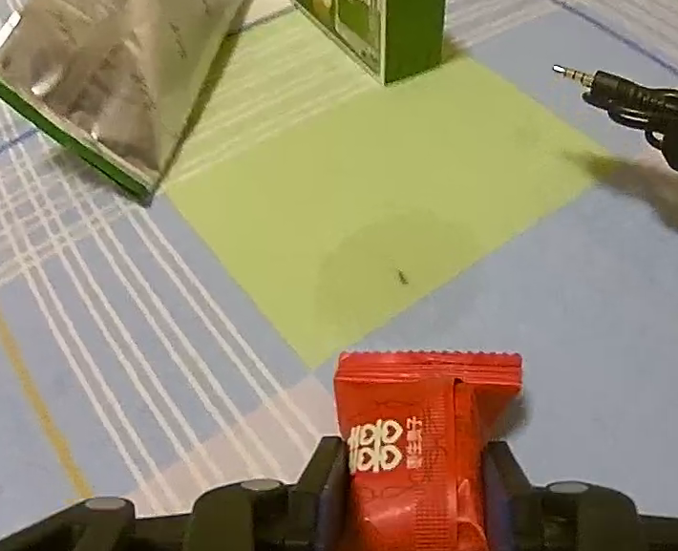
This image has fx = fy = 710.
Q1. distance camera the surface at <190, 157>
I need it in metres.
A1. From the viewpoint of this photo, the surface at <190, 157> is 0.272 metres away.

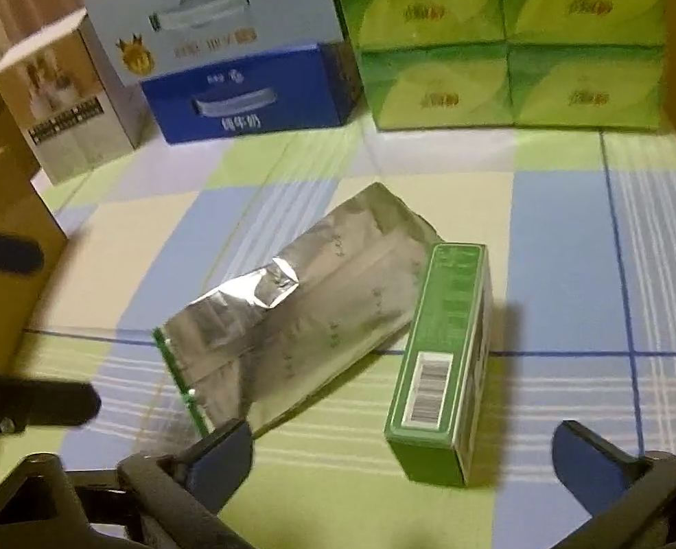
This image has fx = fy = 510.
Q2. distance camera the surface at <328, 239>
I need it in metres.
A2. From the viewpoint of this photo, the surface at <328, 239> is 0.289 metres away.

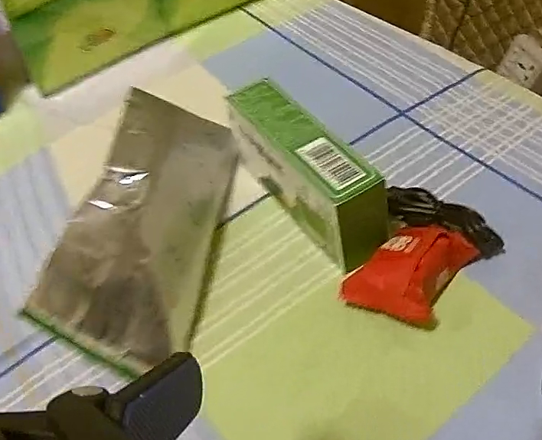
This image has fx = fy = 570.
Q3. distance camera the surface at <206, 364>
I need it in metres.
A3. From the viewpoint of this photo, the surface at <206, 364> is 0.278 metres away.

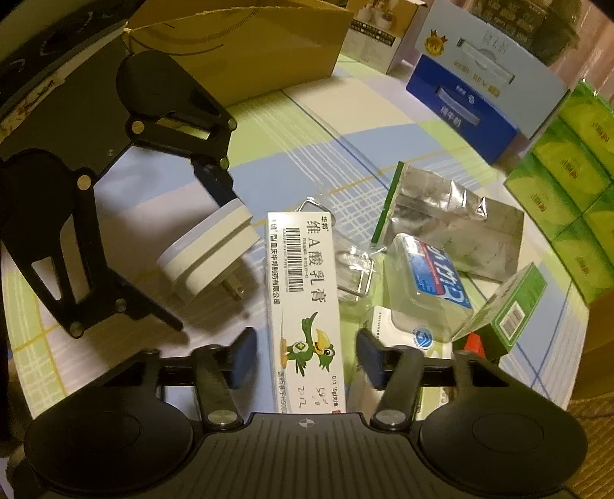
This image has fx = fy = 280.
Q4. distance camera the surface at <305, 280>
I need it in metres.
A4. From the viewpoint of this photo, the surface at <305, 280> is 0.153 metres away.

